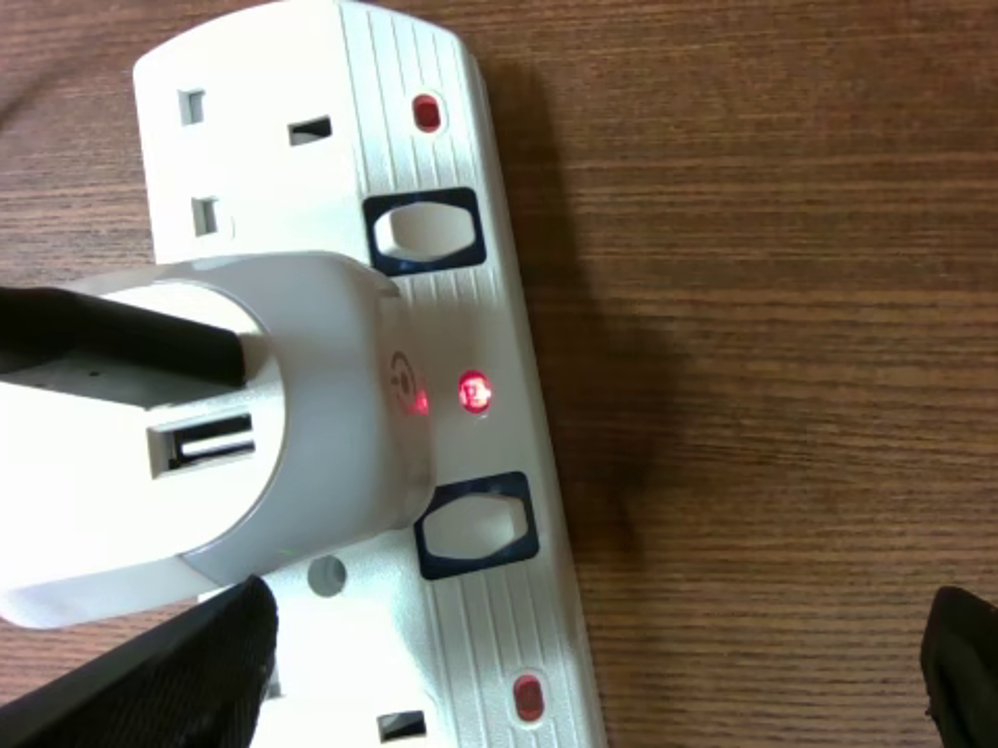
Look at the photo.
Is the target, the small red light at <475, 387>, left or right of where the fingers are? left
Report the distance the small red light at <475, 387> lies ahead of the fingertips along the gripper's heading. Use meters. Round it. 0.04 m
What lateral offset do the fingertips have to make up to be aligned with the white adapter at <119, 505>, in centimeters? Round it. left: 6 cm
